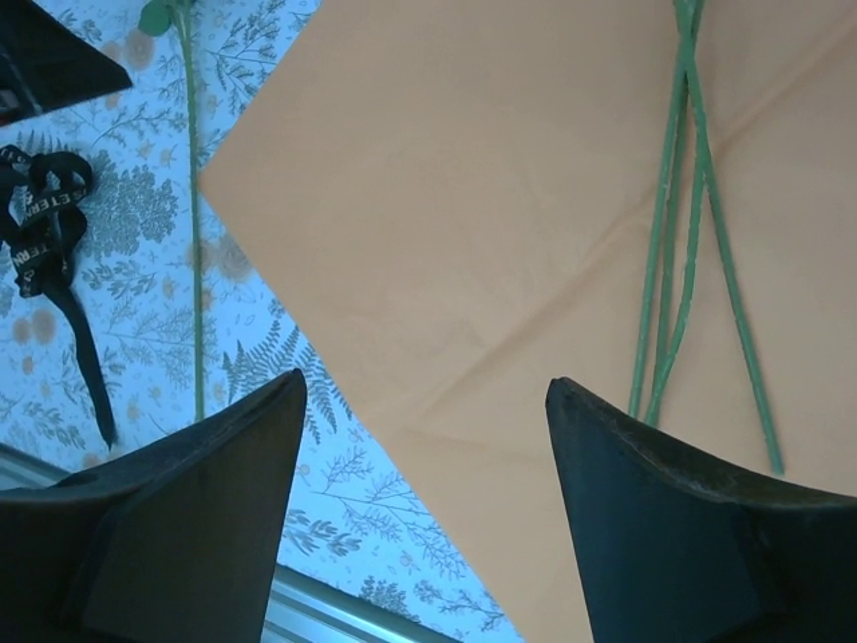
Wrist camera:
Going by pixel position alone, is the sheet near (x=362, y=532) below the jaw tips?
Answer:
Yes
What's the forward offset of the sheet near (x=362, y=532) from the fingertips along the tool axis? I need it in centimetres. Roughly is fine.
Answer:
Approx. 6 centimetres
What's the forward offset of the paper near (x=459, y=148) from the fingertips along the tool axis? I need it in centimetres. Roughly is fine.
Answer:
Approx. 24 centimetres
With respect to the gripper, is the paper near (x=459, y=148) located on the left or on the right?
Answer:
Right
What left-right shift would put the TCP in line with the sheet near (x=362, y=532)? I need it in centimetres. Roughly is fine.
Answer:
5 centimetres to the left
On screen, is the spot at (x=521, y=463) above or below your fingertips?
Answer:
Below
